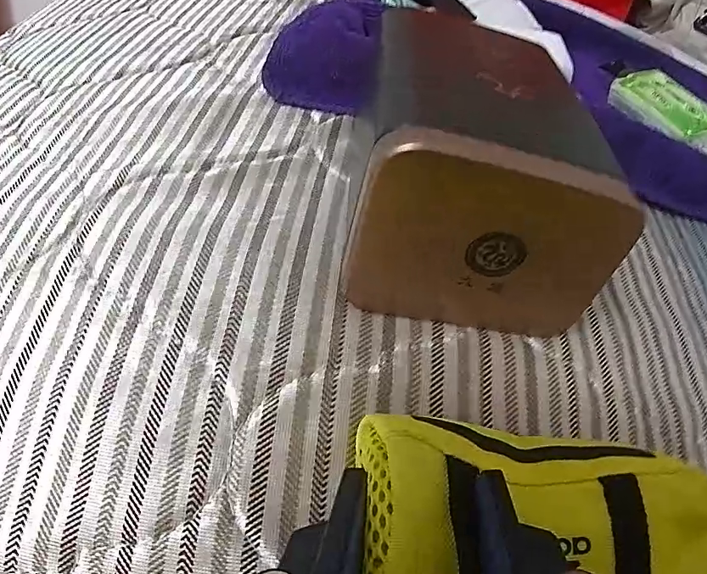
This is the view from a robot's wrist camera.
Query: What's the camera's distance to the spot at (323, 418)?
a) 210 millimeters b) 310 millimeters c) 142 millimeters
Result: c) 142 millimeters
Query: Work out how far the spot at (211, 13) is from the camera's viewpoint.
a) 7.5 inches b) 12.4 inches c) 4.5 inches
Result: b) 12.4 inches
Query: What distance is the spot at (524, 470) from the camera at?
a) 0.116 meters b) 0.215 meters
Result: a) 0.116 meters
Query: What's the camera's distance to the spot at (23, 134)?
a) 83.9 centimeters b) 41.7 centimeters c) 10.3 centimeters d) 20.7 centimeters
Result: d) 20.7 centimeters
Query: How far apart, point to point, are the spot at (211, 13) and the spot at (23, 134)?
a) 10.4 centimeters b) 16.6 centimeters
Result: b) 16.6 centimeters
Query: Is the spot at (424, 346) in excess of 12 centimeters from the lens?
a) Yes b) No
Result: a) Yes
